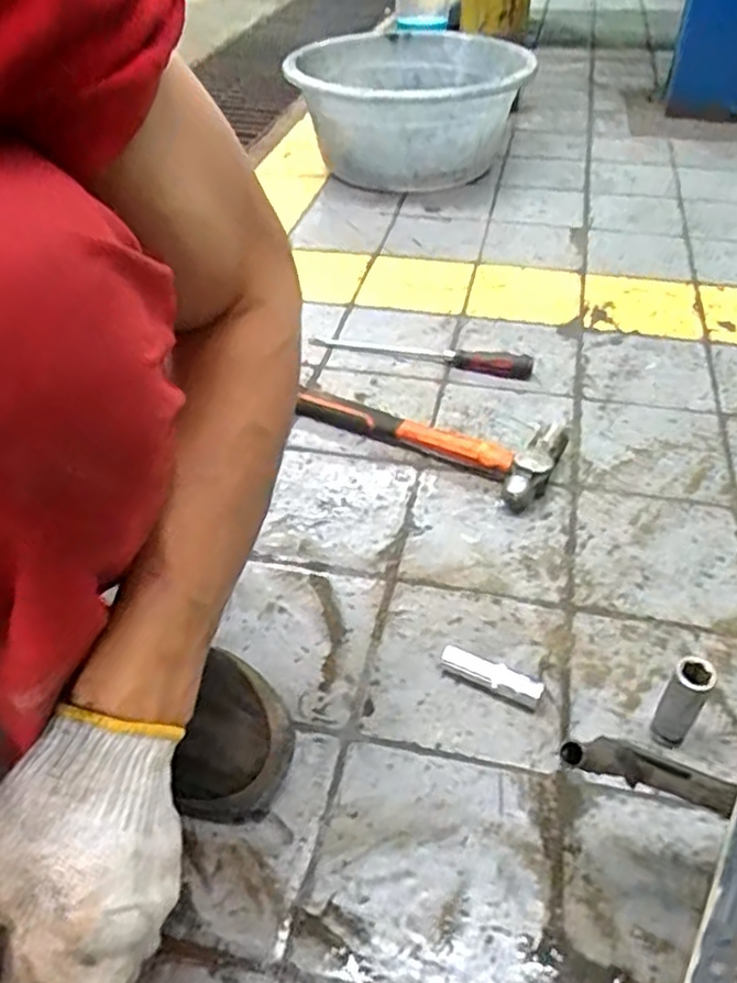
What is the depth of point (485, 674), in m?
0.553
